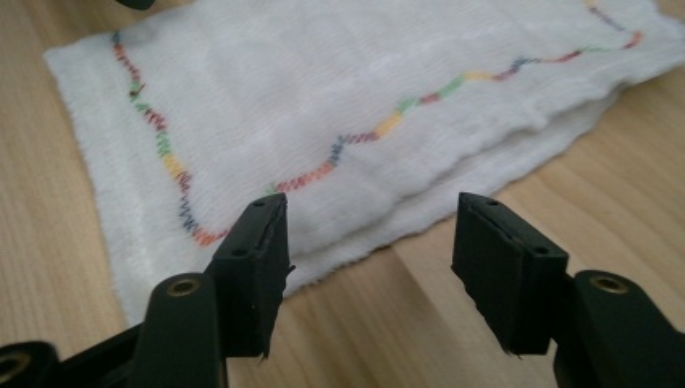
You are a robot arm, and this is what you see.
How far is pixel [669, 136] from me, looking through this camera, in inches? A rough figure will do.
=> 6 inches
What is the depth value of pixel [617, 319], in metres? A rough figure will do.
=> 0.05 metres
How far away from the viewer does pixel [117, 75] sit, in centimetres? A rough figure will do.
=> 15 centimetres
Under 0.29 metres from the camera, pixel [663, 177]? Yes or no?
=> Yes
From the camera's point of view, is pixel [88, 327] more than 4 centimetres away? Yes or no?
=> Yes
